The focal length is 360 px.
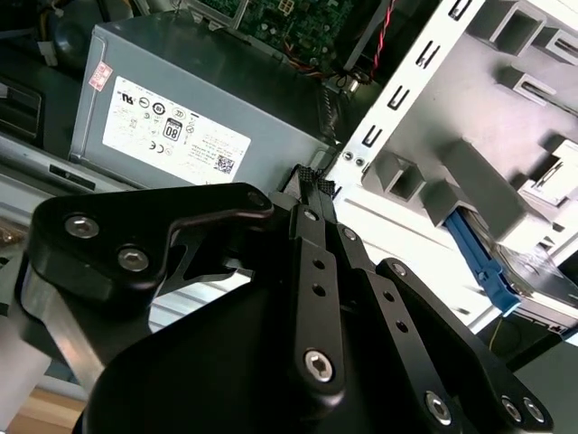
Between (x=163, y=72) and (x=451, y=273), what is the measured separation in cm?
40.6

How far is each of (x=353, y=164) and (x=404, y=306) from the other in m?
0.109

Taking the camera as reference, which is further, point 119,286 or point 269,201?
point 269,201

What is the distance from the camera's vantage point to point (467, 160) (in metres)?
0.328

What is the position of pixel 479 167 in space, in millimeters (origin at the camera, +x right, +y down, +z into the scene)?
(166, -41, 307)

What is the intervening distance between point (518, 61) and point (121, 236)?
0.358 meters

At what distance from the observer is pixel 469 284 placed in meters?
0.458

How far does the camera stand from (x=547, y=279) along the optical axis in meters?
0.293

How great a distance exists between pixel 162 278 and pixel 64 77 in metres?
0.331

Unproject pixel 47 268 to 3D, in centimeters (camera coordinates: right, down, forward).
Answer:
(-4.6, 1.0, 6.8)

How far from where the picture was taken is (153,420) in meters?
0.051

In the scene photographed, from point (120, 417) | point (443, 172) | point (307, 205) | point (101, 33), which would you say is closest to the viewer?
point (120, 417)

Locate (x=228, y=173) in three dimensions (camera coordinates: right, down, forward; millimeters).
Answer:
(-35, -25, 212)

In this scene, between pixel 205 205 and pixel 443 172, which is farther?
pixel 443 172

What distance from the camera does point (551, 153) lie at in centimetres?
34.3

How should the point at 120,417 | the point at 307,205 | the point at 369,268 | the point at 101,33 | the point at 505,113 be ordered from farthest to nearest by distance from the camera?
the point at 505,113, the point at 101,33, the point at 307,205, the point at 369,268, the point at 120,417

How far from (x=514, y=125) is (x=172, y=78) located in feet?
1.040

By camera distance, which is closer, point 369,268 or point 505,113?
point 369,268

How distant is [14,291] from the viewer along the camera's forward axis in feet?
0.255

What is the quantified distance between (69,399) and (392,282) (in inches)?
29.59

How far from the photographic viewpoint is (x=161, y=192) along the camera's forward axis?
96 millimetres

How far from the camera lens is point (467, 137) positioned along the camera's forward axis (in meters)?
0.348

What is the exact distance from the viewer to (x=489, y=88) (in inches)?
12.68
